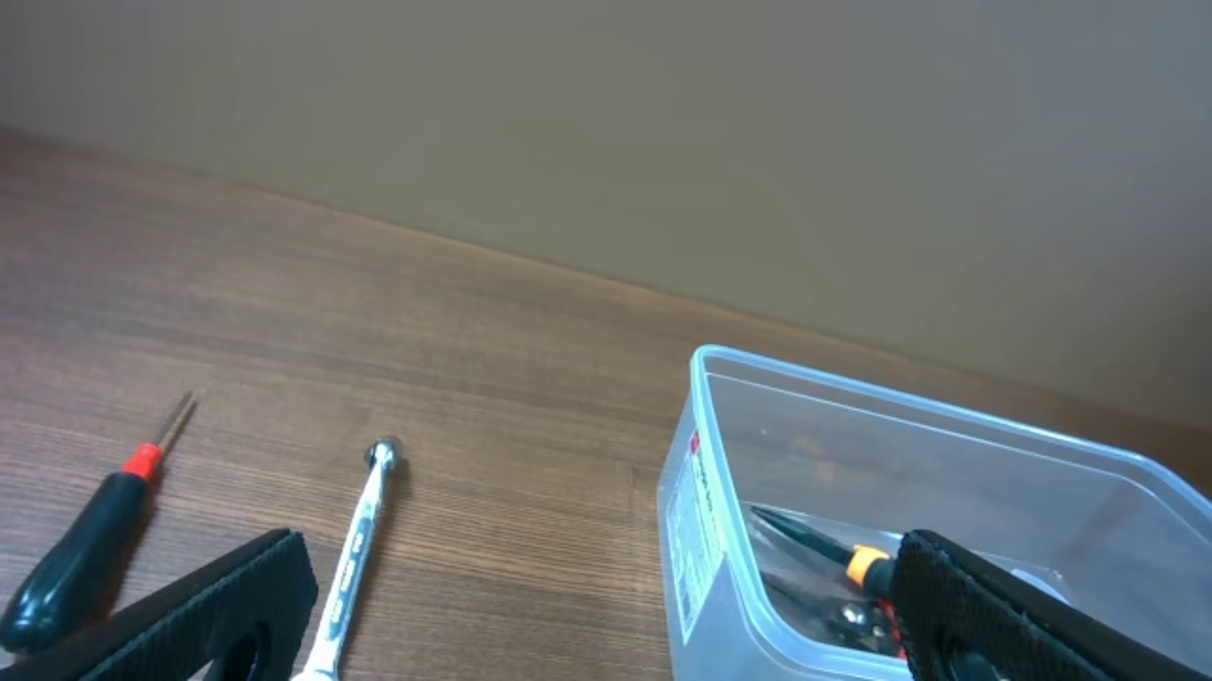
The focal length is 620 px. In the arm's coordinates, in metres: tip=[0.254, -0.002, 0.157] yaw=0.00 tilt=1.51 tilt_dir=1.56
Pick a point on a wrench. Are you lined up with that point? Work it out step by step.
Wrench: at (385, 451)
Where the gripper would land if lowered straight down: below the picture
Offset right in the picture ≈ -0.073 m
Offset up in the picture ≈ 0.178 m
Picture right, in the arm's axes = (cos(yaw), sin(yaw)) = (cos(0.00), sin(0.00)) = (1.000, 0.000)
Picture up, in the arm's axes = (-sin(yaw), cos(yaw)) = (0.000, 1.000)
Move = offset right * picture right + offset up * picture up = -0.073 * (1.000, 0.000) + 0.178 * (0.000, 1.000) = (-0.073, 0.178) m
Target = tip + move = (0.254, -0.002) + (-0.073, 0.178) = (0.181, 0.176) m
Length of the move = sqrt((-0.073)^2 + 0.178^2) = 0.192 m
Lined up (within 0.02 m)? 0.192 >= 0.02, so no
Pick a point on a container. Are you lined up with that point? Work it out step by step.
Container: at (815, 443)
Where the gripper would land if lowered straight down: below the picture
Offset right in the picture ≈ 0.163 m
Offset up in the picture ≈ 0.224 m
Picture right, in the arm's axes = (cos(yaw), sin(yaw)) = (cos(0.00), sin(0.00)) = (1.000, 0.000)
Picture up, in the arm's axes = (-sin(yaw), cos(yaw)) = (0.000, 1.000)
Move = offset right * picture right + offset up * picture up = 0.163 * (1.000, 0.000) + 0.224 * (0.000, 1.000) = (0.163, 0.224) m
Target = tip + move = (0.254, -0.002) + (0.163, 0.224) = (0.417, 0.222) m
Length of the move = sqrt(0.163^2 + 0.224^2) = 0.277 m
Lined up (within 0.02 m)? 0.277 >= 0.02, so no
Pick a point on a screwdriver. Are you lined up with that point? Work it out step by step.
Screwdriver: at (61, 593)
Where the gripper would land if lowered straight down: below the picture
Offset right in the picture ≈ -0.155 m
Offset up in the picture ≈ 0.076 m
Picture right, in the arm's axes = (cos(yaw), sin(yaw)) = (cos(0.00), sin(0.00)) = (1.000, 0.000)
Picture up, in the arm's axes = (-sin(yaw), cos(yaw)) = (0.000, 1.000)
Move = offset right * picture right + offset up * picture up = -0.155 * (1.000, 0.000) + 0.076 * (0.000, 1.000) = (-0.155, 0.076) m
Target = tip + move = (0.254, -0.002) + (-0.155, 0.076) = (0.099, 0.074) m
Length of the move = sqrt((-0.155)^2 + 0.076^2) = 0.173 m
Lined up (within 0.02 m)? 0.173 >= 0.02, so no
